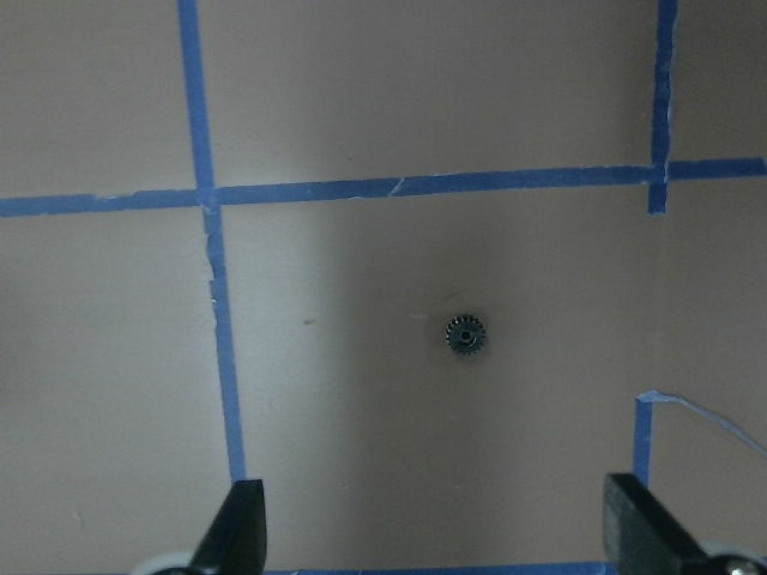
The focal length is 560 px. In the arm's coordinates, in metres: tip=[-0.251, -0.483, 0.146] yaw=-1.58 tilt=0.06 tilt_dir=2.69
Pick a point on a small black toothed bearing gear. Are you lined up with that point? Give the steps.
Small black toothed bearing gear: at (464, 334)
Where the gripper would land: (417, 343)
Error right in the image: about 0.026 m
Error up in the image: about 0.005 m
Image right, in the arm's axes = (cos(yaw), sin(yaw)) = (cos(-1.58), sin(-1.58)) = (-0.009, -1.000)
Image up, in the arm's axes = (-sin(yaw), cos(yaw)) = (1.000, -0.009)
Move = error right * image right + error up * image up = 0.026 * (-0.009, -1.000) + 0.005 * (1.000, -0.009) = (0.005, -0.026) m
Target = tip + move = (-0.251, -0.483) + (0.005, -0.026) = (-0.246, -0.509) m
Length of the move = sqrt(0.005^2 + (-0.026)^2) = 0.026 m
Lined up (within 0.02 m)? 0.026 >= 0.02, so no
